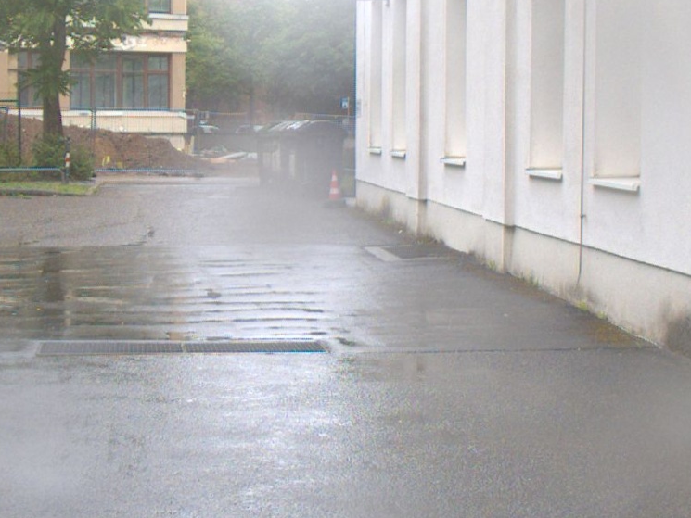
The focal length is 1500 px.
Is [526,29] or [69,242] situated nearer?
[526,29]

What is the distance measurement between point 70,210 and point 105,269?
28.9ft

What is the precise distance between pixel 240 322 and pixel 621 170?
133 inches

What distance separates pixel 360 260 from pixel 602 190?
4609 mm

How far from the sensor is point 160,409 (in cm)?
834

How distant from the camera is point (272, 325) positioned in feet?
39.6

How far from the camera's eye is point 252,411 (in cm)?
835

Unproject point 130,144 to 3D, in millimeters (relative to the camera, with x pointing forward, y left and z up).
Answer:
(55346, 8037, 4066)

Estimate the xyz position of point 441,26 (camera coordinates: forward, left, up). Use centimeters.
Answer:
(1873, -120, 278)

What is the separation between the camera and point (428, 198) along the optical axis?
64.4 feet

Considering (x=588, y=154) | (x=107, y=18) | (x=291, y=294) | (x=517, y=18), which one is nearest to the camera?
(x=588, y=154)

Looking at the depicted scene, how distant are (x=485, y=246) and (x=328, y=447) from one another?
9286 mm

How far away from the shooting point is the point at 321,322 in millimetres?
12230

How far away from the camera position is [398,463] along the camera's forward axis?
7.10 m

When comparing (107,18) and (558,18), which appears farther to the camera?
(107,18)

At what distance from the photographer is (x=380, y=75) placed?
24.0 meters

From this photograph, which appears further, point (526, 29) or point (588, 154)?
point (526, 29)

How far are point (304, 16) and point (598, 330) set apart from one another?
67.2 meters

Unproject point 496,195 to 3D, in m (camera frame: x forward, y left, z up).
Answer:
(15.54, -1.55, 0.63)

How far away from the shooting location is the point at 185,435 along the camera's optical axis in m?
7.61

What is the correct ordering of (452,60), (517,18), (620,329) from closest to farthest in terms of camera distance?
1. (620,329)
2. (517,18)
3. (452,60)

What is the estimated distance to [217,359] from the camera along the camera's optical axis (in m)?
10.1

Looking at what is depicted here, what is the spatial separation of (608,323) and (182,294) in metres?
4.14
